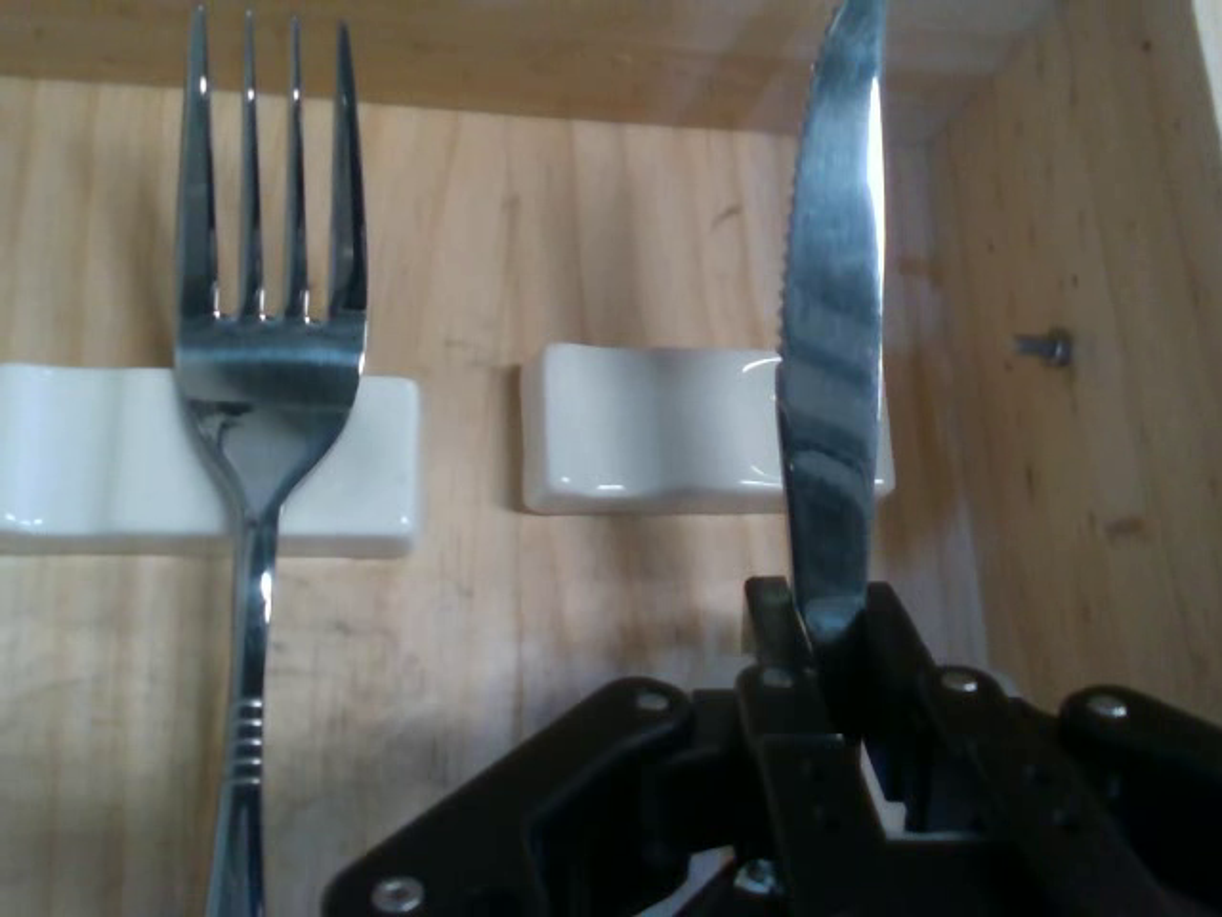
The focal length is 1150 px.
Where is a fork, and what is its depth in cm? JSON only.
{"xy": [268, 363], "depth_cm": 20.8}
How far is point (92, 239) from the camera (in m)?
0.239
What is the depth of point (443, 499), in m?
0.239
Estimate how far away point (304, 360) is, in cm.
20.9
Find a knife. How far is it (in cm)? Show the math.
Location: (835, 383)
Endpoints: (780, 330), (880, 331)
Size in the image = √((880 - 780)² + (331 - 330)²) = 100 px
Physical size ≈ 1.4 cm
Distance = focal length × physical size / size in the image = 1150 × 1.4 / 100 = 16.1 cm
